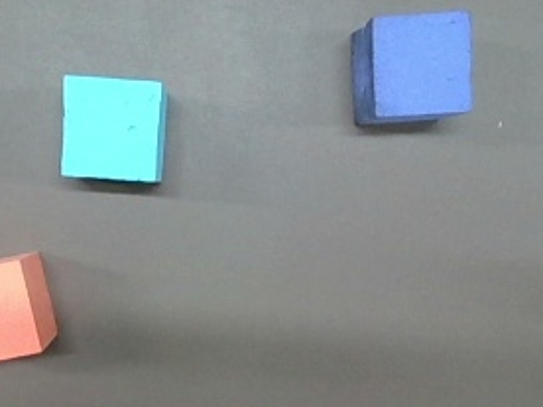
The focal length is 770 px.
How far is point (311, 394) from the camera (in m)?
0.549
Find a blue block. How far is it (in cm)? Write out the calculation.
Pixel: (111, 115)
Edges: (63, 127), (164, 131)
Size in pixels = sqrt((164 - 63)**2 + (131 - 127)**2) = 101 px
Actual size ~ 5.9 cm
Depth = focal length * actual size / size in pixels = 770 * 5.9 / 101 = 45.0 cm
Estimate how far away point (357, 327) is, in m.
0.540
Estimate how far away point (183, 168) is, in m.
0.518
